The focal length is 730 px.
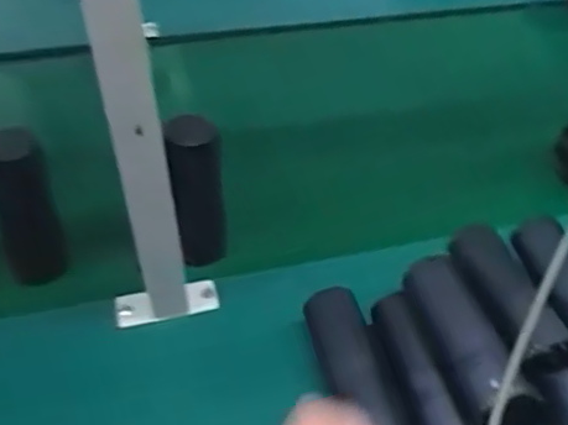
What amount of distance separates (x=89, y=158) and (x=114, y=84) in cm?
41.4

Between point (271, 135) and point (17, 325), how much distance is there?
371mm

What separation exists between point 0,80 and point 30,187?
43.8 centimetres

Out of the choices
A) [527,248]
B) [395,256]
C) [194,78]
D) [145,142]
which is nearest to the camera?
[145,142]

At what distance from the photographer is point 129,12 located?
0.482 m

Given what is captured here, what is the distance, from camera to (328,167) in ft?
3.107

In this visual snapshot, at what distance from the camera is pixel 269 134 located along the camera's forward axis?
0.938 m

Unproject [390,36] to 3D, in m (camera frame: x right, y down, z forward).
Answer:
(0.187, -0.310, 1.266)

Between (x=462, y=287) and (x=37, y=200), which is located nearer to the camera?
(x=462, y=287)

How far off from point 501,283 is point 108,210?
506 millimetres

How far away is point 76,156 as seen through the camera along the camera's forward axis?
0.936 meters

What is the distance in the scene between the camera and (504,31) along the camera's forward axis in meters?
1.286

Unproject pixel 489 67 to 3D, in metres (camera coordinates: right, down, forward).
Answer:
(0.385, -0.273, 1.336)

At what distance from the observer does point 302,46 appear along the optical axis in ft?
4.044

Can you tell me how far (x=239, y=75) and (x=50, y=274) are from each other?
0.589m

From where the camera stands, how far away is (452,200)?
3.107ft

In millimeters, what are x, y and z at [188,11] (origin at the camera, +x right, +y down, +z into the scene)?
(-172, -366, 1347)

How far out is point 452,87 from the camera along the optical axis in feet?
4.509

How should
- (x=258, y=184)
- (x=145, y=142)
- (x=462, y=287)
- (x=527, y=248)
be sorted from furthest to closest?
(x=258, y=184) → (x=527, y=248) → (x=462, y=287) → (x=145, y=142)

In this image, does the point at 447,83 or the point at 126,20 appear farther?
the point at 447,83

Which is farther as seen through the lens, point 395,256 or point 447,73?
point 447,73

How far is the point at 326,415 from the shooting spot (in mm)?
280

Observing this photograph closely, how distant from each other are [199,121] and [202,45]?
42.5 centimetres
